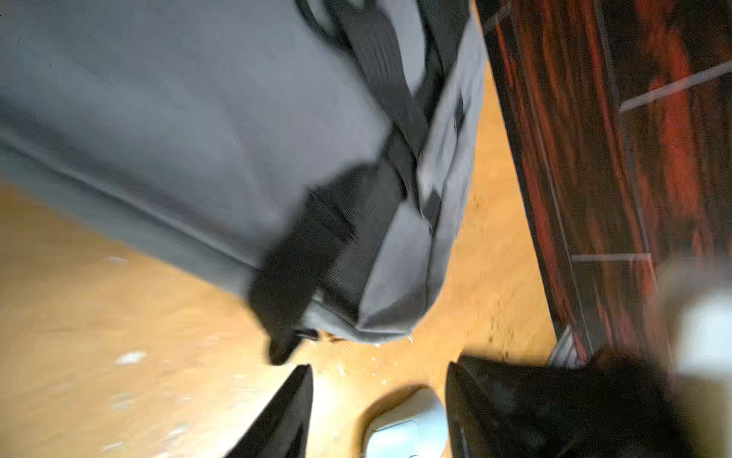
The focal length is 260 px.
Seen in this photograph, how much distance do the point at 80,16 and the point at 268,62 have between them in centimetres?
8.4

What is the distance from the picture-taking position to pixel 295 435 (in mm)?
83

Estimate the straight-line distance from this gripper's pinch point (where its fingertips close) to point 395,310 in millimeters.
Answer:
131

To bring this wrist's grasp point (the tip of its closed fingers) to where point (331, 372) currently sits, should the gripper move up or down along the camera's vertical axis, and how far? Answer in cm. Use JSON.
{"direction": "down", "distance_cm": 7.4}

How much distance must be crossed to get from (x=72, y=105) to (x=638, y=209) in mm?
647

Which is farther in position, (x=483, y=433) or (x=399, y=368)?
(x=399, y=368)

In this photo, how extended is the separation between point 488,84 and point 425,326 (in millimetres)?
432

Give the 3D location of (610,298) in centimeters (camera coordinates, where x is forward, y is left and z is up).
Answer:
(48.0, -45.7, -12.5)

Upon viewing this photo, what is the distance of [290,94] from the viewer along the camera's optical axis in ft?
0.572

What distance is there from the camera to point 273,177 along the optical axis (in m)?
0.168

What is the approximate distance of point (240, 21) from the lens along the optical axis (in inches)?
6.17

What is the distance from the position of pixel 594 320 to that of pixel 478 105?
480 mm

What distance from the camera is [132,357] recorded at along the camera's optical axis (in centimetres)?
15.7

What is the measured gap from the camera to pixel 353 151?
0.205 metres

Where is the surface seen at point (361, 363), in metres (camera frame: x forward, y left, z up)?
(0.254, 0.006, -0.126)

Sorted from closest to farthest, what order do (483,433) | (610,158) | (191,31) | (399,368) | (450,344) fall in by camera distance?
(483,433) < (191,31) < (399,368) < (450,344) < (610,158)

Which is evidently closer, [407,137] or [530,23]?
[407,137]

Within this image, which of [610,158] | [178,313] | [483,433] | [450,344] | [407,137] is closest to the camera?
[483,433]

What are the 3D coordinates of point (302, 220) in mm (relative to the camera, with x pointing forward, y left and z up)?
(177, 45, 5)

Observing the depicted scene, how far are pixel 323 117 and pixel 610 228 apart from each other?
532 mm

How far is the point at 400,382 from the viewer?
28.1cm

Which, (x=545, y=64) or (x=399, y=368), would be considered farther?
(x=545, y=64)

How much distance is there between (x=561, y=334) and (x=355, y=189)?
0.593m

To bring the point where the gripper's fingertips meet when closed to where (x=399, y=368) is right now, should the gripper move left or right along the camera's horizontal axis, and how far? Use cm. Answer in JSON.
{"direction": "right", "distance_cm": 3.5}

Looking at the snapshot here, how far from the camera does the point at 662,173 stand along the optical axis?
1.255 ft

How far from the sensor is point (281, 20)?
0.559 feet

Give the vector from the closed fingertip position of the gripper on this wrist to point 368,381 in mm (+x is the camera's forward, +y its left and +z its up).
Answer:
(161, -1, -94)
